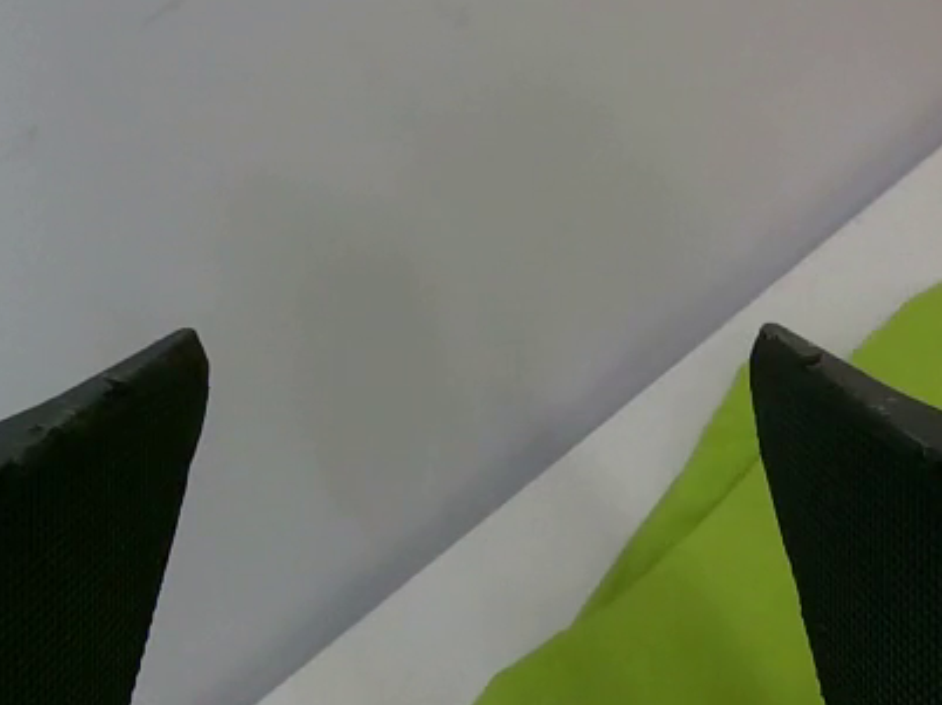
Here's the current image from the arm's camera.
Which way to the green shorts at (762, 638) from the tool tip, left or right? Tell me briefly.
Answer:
Right, judging by the image.
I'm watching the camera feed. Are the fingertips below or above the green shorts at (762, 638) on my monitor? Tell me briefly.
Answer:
The fingertips appear above the green shorts at (762, 638) in the picture.
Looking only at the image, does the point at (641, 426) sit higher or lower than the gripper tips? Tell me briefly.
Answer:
The point at (641, 426) is lower in the image.
